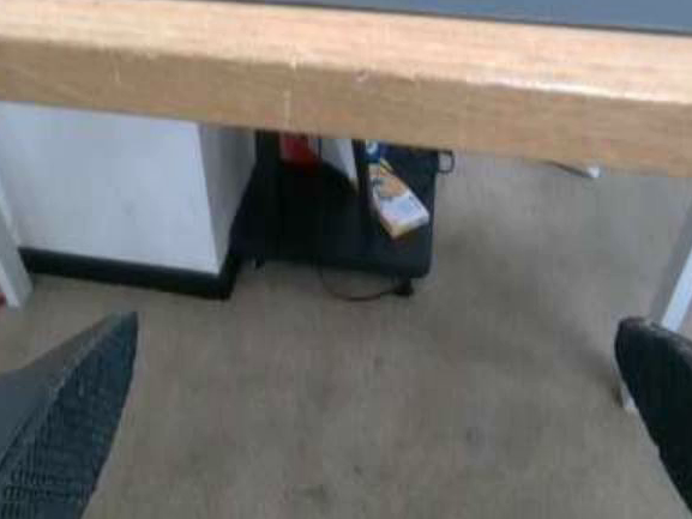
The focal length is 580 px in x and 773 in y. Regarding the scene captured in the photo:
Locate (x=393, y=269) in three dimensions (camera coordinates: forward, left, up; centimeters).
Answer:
(115.7, -9.4, -1.6)

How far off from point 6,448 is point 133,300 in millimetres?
1177

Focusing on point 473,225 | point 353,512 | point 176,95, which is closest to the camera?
point 176,95

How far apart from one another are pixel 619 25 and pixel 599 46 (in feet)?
0.05

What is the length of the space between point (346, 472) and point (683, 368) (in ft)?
2.90

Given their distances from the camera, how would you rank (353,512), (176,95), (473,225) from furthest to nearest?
(473,225) → (353,512) → (176,95)

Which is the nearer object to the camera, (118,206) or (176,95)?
(176,95)

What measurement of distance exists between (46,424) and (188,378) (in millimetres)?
1018

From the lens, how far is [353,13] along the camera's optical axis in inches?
9.20

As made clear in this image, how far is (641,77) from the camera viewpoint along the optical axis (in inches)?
7.79

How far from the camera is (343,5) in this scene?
0.24 m

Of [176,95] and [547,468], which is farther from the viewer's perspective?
[547,468]

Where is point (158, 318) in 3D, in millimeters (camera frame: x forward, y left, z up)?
(1145, 372, -89)

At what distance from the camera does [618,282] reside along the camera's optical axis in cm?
123.6

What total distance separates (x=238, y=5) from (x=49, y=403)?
18.0 centimetres

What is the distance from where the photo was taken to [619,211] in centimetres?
138.7

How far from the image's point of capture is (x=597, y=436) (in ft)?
3.26

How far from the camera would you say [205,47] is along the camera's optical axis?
214mm

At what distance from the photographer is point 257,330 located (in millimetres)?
1132

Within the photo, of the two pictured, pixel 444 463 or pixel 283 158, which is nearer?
pixel 444 463

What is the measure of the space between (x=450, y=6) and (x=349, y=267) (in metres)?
0.94

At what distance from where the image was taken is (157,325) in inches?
44.73

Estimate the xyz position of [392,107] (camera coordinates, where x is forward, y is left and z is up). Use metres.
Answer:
(0.200, -0.016, 0.038)
